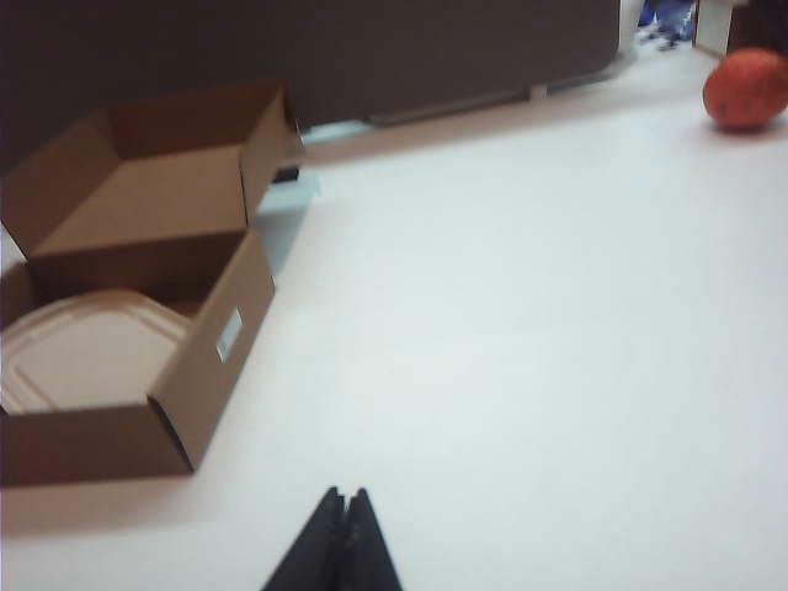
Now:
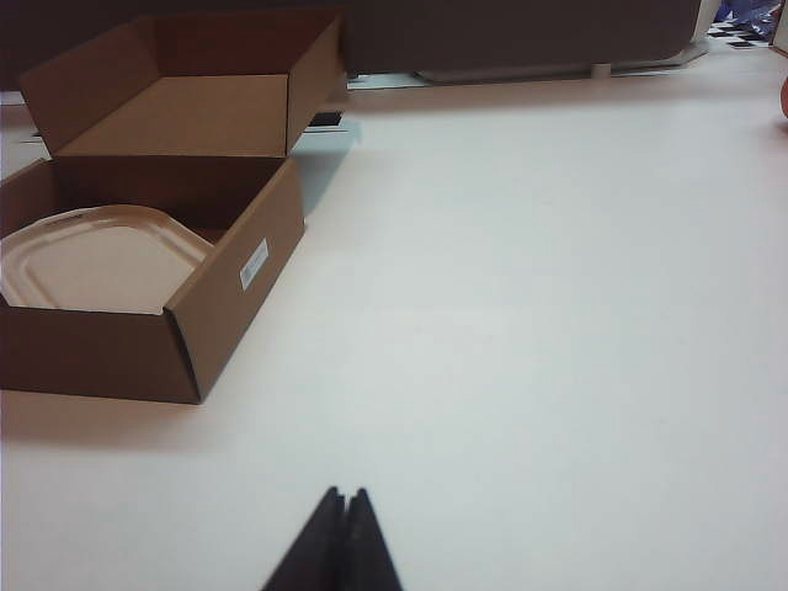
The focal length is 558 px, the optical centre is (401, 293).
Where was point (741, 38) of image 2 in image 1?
[667, 39]
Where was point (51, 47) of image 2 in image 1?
[13, 143]
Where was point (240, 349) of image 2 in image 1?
[226, 416]
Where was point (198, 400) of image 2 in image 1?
[192, 472]
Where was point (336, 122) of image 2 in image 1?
[295, 177]
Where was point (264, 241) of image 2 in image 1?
[236, 311]
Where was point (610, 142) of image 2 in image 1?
[551, 162]
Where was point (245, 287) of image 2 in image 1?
[223, 358]
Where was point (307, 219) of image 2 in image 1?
[276, 279]
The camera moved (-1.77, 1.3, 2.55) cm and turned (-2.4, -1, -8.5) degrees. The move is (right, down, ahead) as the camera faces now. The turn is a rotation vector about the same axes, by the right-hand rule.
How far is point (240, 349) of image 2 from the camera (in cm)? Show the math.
In image 1: (226, 416)
Lens distortion: small
With the camera's turn undone = (226, 416) rotated by (2.4, 1, 8.5) degrees = (224, 365)
Disparity in x = 224 - 240 = -16 px
Pixels from centre = 224 - 401 = -177 px
Depth = (focal length * move right - pixels from centre * move ahead) / disparity = (558 * (-1.77) - (-177) * 2.55) / (-16) = (-987.66 - (-451.35)) / (-16) = -536.31 / (-16) = 33.5 cm
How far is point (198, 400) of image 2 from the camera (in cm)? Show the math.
In image 1: (192, 472)
Lens distortion: small
With the camera's turn undone = (192, 472) rotated by (2.4, 1, 8.5) degrees = (183, 414)
Disparity in x = 183 - 198 = -15 px
Pixels from centre = 183 - 401 = -218 px
Depth = (focal length * move right - pixels from centre * move ahead) / disparity = (558 * (-1.77) - (-218) * 2.55) / (-15) = (-987.66 - (-555.9)) / (-15) = -431.76 / (-15) = 28.8 cm
